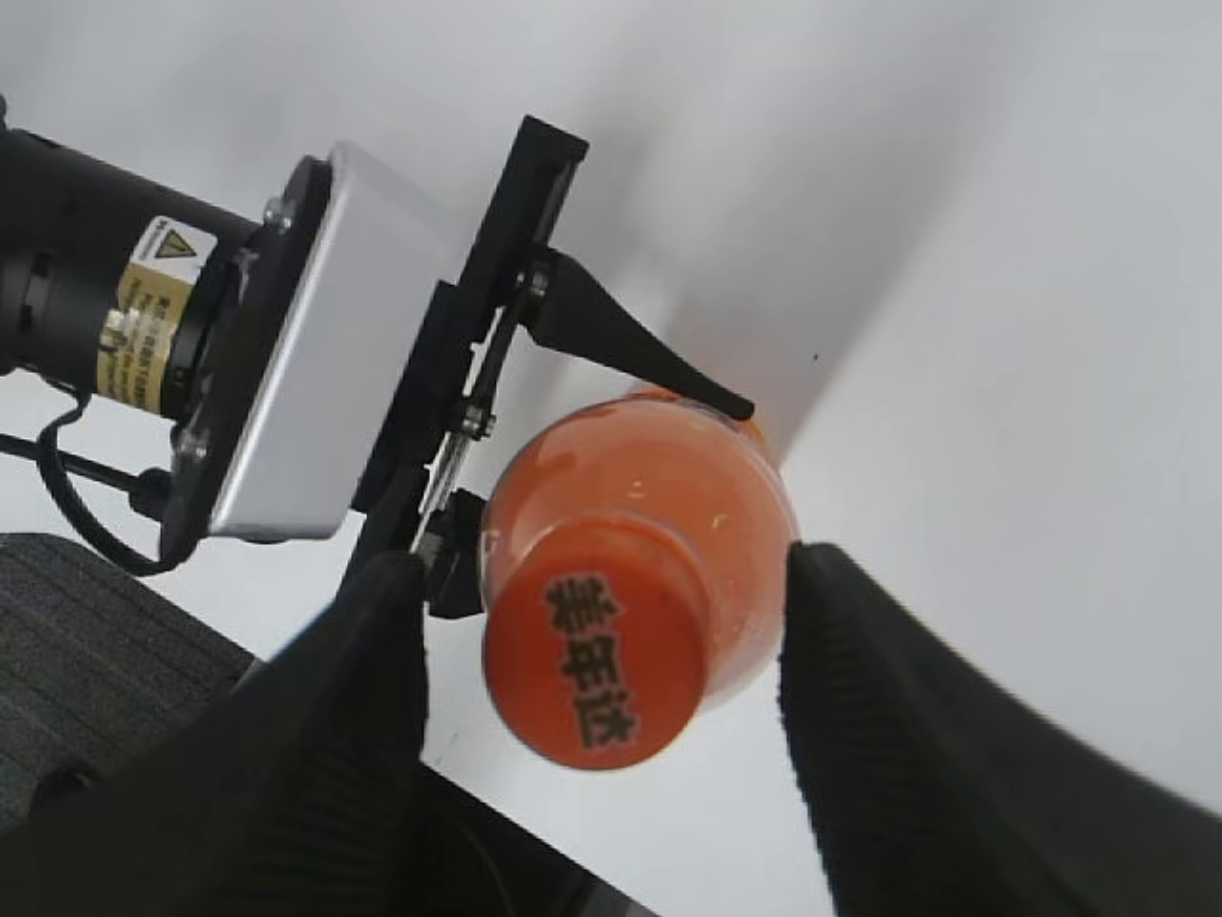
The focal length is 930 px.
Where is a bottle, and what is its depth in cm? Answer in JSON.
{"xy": [634, 543], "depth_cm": 12.5}
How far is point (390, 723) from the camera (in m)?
0.10
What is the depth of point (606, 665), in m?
0.12
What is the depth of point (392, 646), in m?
0.10
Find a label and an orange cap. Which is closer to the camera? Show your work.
Label: pixel (172, 253), depth ≈ 22.8 cm
Orange cap: pixel (596, 640), depth ≈ 12.0 cm
Depths: 12.0 < 22.8
Closer: orange cap
